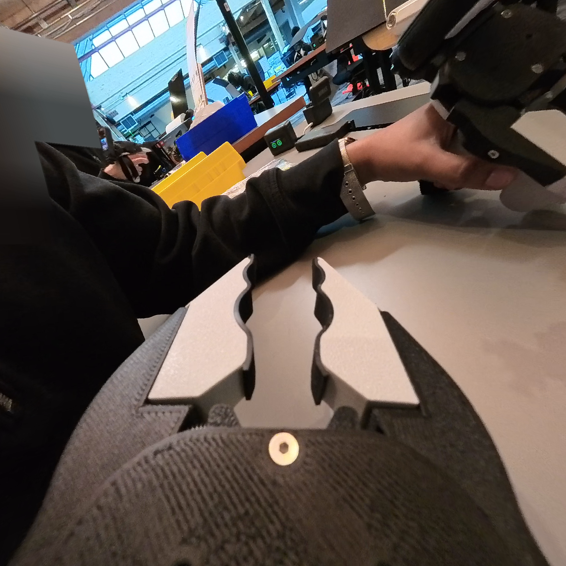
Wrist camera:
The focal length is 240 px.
Estimate how far from the lens the spot at (265, 226) is. (Unit: m) Leave out the unit. Answer: 0.271
Depth estimate for the spot at (425, 354), please. (Unit: m) Leave out the unit. Answer: 0.076
If you measured from the camera, would the spot at (207, 147) or the spot at (190, 374) be closer? Answer: spot at (190, 374)
